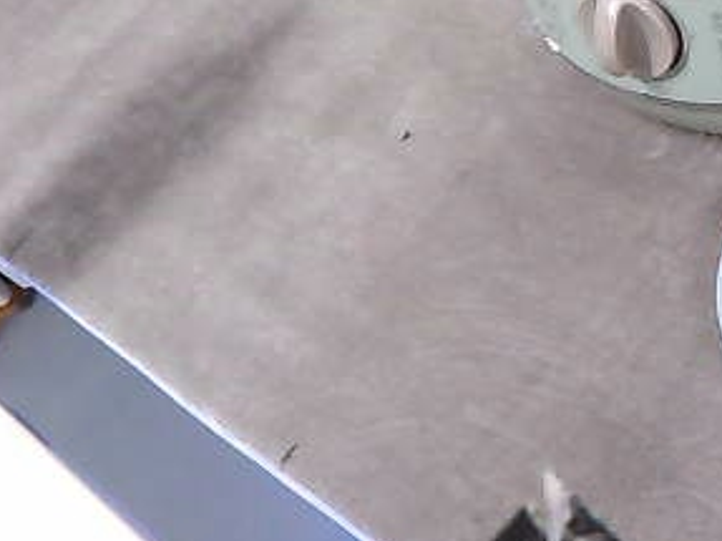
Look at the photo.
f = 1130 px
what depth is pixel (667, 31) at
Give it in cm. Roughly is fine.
37 cm
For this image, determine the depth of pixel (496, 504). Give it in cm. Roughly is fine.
40 cm
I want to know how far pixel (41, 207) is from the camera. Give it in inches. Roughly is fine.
24 in
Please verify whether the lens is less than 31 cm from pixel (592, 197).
nope
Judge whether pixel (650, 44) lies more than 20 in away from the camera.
nope
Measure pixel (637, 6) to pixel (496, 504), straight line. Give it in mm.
180 mm
